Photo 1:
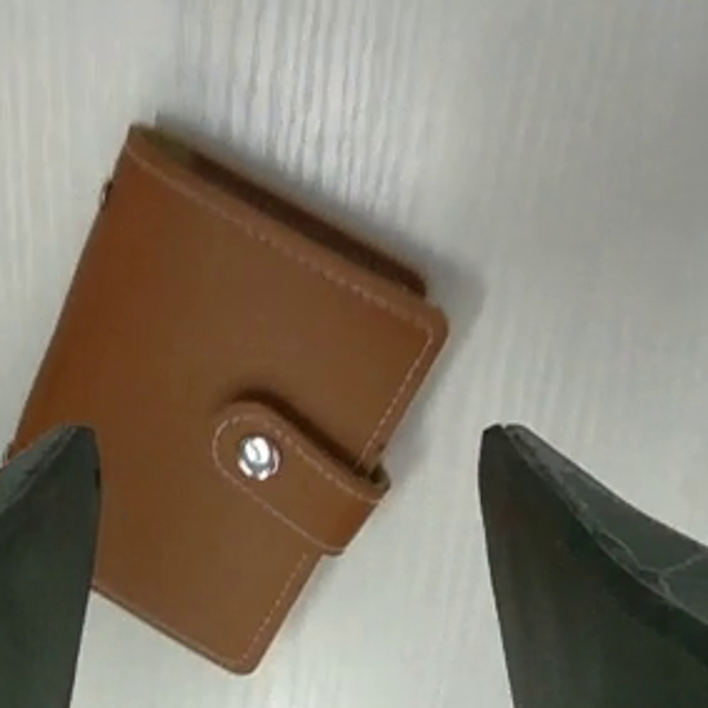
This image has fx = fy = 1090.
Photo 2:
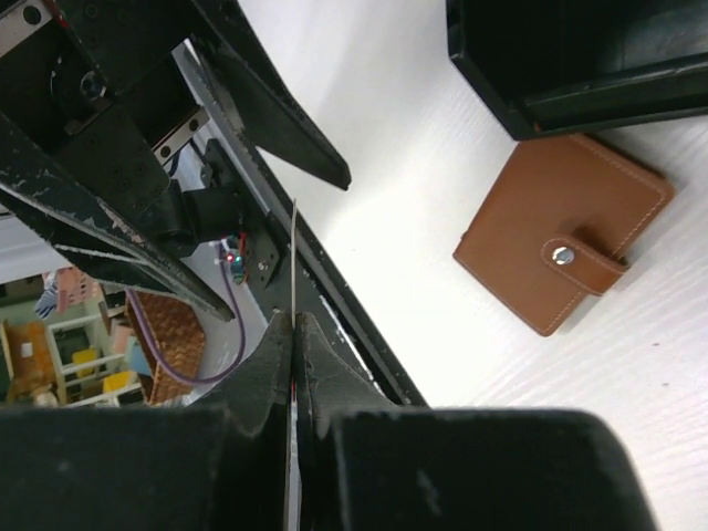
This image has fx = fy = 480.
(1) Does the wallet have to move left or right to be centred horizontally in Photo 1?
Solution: Right.
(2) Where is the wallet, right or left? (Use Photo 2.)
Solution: Right.
